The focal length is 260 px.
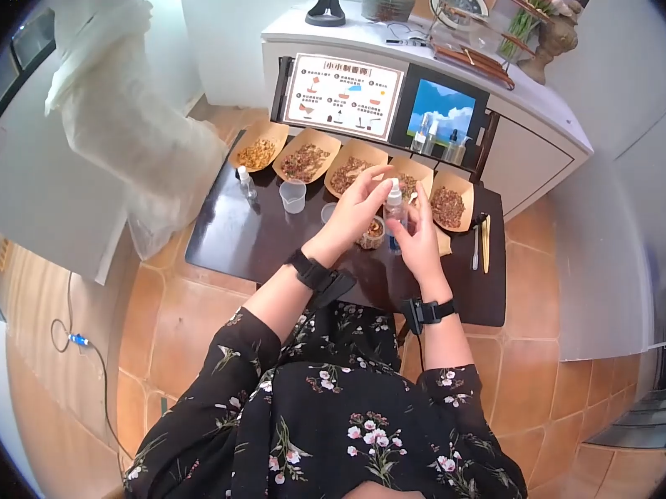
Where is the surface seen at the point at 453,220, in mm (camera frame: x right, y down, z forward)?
(304, -73, 594)

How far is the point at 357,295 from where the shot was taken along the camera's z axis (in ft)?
2.169

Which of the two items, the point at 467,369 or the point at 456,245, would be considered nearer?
the point at 467,369

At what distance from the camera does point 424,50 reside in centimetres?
57.8

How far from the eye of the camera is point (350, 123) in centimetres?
65.0

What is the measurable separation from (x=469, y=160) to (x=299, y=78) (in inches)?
21.42

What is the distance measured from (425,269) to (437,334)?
0.104 m

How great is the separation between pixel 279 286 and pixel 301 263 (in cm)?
4.3

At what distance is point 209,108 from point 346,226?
1.904m

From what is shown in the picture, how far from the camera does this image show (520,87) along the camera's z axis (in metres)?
0.752

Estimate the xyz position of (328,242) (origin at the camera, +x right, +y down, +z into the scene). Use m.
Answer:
(-0.006, -0.009, 0.337)

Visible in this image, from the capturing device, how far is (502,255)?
58.2cm

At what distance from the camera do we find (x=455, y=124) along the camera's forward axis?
0.607 meters

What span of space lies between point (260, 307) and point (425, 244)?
9.96 inches

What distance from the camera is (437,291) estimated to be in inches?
14.06

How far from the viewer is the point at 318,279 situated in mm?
353

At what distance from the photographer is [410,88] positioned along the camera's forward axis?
1.879 feet

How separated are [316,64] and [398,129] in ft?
0.987

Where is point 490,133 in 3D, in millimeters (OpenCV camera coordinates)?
(468, -349, 604)

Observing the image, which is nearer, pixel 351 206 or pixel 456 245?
pixel 351 206
